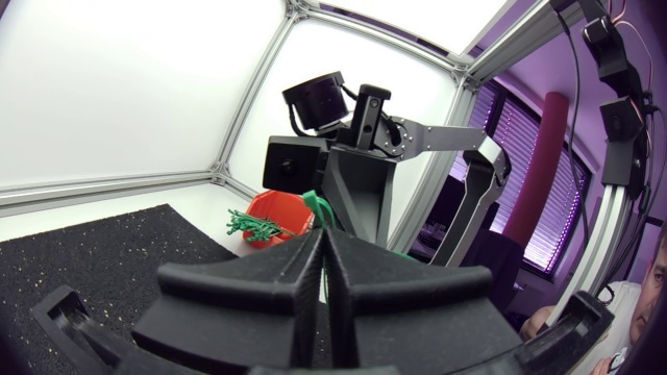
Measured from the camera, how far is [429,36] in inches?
25.28

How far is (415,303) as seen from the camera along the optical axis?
0.119 feet

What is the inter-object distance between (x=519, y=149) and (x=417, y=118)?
2.461 m

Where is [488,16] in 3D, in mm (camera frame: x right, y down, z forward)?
(422, -395, 398)

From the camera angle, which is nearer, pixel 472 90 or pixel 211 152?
pixel 472 90

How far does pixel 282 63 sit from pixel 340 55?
219 mm

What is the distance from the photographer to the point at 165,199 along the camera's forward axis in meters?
0.533

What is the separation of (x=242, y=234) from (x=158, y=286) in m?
0.319

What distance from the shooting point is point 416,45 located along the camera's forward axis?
0.726m

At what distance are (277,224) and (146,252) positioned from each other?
1.409 ft

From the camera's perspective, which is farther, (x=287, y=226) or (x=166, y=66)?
(x=287, y=226)

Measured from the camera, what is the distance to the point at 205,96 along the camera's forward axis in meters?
0.647

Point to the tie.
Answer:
(317, 204)

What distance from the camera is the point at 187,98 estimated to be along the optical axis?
1.887 feet

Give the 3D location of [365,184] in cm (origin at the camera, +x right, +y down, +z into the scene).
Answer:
(2.9, 1.0, 16.1)

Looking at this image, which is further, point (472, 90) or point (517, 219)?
point (517, 219)

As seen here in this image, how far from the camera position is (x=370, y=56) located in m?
0.780

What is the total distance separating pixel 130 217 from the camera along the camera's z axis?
1.189ft
